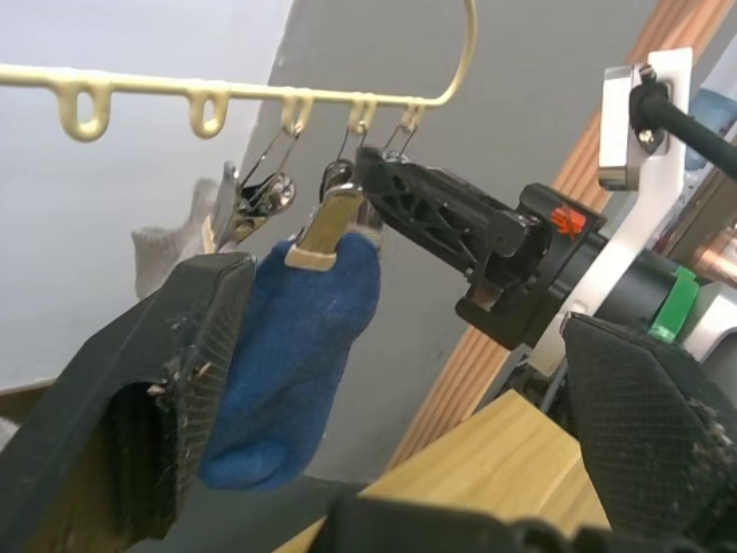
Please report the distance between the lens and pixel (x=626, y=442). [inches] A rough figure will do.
3
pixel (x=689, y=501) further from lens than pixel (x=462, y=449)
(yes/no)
No.
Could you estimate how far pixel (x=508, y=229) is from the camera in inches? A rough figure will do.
6
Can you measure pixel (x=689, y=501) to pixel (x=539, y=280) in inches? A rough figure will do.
4
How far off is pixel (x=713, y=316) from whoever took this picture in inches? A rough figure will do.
6
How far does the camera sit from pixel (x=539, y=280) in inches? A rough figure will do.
7
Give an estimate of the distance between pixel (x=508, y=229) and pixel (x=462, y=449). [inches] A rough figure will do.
15
